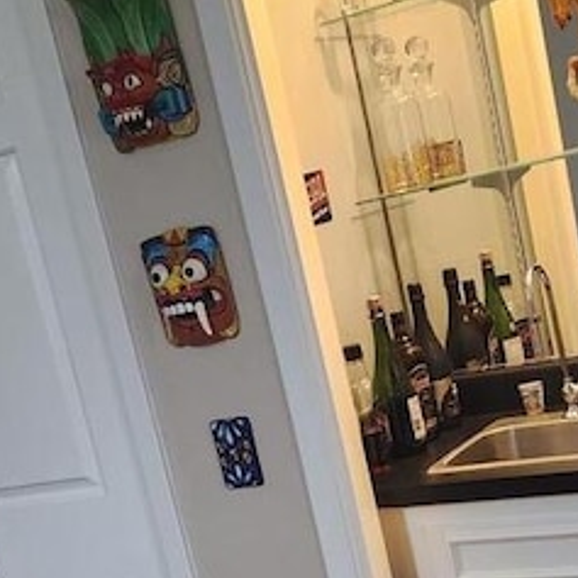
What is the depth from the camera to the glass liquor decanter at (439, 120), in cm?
290.2
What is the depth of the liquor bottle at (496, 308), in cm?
297.3
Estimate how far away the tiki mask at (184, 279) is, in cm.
231.1
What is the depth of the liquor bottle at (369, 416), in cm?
269.3
